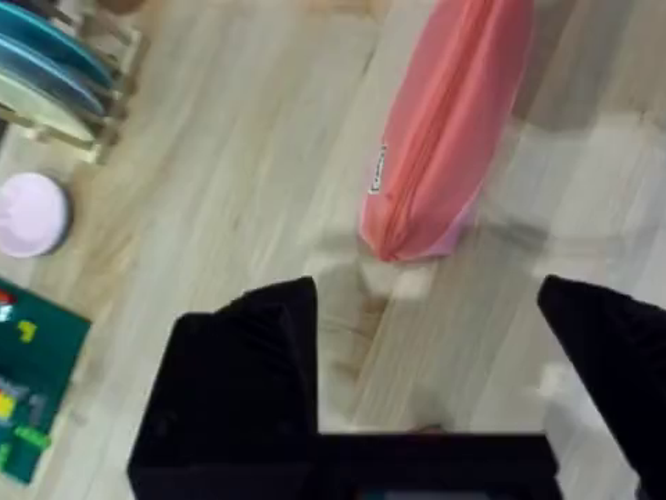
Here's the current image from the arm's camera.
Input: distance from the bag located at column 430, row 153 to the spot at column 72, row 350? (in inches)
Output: 14.1
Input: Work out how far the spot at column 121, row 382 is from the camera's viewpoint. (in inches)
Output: 17.4
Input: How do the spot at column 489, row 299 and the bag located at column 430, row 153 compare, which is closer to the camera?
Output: bag located at column 430, row 153
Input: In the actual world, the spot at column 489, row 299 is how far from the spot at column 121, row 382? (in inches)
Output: 12.7
